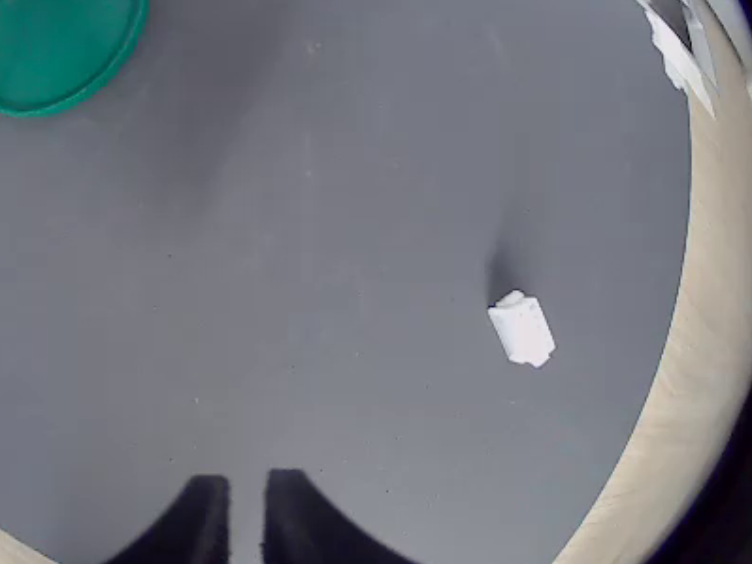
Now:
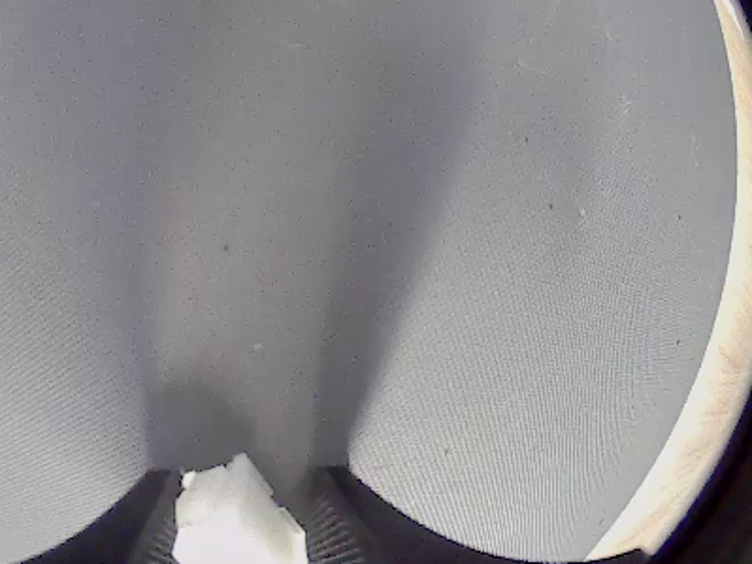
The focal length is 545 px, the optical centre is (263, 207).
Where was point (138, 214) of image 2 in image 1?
[483, 189]
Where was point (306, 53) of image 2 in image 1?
[531, 141]
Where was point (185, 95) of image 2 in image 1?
[498, 149]
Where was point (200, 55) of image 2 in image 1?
[501, 135]
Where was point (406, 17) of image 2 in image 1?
[557, 131]
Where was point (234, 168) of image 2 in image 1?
[513, 177]
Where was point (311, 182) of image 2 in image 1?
[533, 185]
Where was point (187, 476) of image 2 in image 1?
[488, 307]
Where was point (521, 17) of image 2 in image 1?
[590, 133]
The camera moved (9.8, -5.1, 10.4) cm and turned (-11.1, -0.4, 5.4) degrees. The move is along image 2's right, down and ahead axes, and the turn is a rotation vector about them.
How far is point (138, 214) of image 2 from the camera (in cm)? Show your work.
In image 1: (483, 189)
Lens distortion: too large to triangulate
Depth by eye: about 7.5 cm
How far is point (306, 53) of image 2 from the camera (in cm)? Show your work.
In image 1: (531, 141)
Lens distortion: too large to triangulate
Depth by eye: about 7.3 cm
